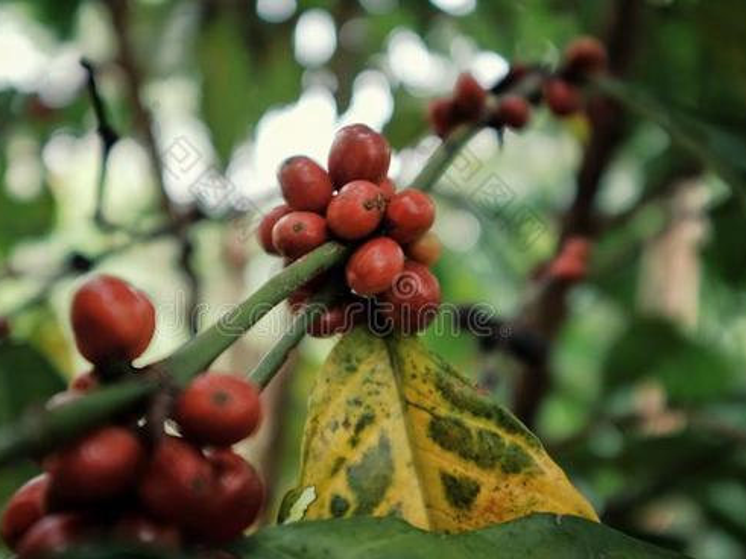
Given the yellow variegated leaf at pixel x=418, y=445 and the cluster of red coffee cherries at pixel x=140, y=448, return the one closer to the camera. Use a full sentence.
Measured from the camera, the closer of the yellow variegated leaf at pixel x=418, y=445 and the cluster of red coffee cherries at pixel x=140, y=448 is the cluster of red coffee cherries.
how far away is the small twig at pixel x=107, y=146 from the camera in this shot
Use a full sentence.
In camera coordinates, the small twig at pixel x=107, y=146 has a depth of 34.9 centimeters.
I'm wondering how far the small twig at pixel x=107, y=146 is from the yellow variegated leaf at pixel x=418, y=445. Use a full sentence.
Taking depth into account, the yellow variegated leaf at pixel x=418, y=445 and the small twig at pixel x=107, y=146 are 11.8 centimeters apart.
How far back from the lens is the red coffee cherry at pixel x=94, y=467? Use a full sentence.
Along the camera's viewing axis, the red coffee cherry at pixel x=94, y=467 is 22.2 centimeters out.
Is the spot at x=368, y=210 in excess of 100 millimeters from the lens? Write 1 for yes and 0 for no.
1
